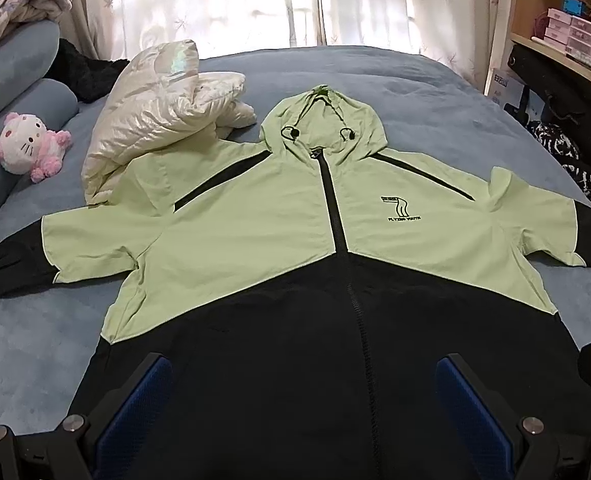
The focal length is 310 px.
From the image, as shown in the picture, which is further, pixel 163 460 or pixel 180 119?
pixel 180 119

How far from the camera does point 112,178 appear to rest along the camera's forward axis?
0.460 m

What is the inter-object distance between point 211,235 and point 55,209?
38.1cm

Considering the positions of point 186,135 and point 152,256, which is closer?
point 152,256

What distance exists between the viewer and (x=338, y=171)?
0.497 meters

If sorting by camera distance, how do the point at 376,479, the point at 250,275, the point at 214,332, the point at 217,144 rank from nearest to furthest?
the point at 376,479 < the point at 214,332 < the point at 250,275 < the point at 217,144

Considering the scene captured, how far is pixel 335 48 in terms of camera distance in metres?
1.109

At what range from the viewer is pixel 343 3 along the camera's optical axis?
40.74 inches

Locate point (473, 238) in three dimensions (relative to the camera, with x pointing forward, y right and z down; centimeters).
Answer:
(37.3, 23.7, -0.6)

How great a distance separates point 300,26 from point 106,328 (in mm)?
1335

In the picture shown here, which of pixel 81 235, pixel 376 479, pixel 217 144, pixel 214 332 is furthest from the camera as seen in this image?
pixel 217 144

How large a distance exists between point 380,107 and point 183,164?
0.483 m

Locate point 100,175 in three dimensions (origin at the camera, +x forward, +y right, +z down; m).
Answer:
(0.452, -0.328, -0.116)

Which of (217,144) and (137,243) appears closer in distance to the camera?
(137,243)

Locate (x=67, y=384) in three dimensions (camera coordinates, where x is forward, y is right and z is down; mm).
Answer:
(250, -252, 150)

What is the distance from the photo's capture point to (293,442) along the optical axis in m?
0.206

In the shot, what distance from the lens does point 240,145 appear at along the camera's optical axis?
1.733ft

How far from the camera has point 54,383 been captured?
0.247 metres

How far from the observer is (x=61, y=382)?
0.250 m

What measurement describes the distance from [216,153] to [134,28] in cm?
111.8

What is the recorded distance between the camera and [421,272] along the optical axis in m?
0.343

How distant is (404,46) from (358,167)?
1.072 meters

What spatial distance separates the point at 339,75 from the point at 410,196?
0.596 m
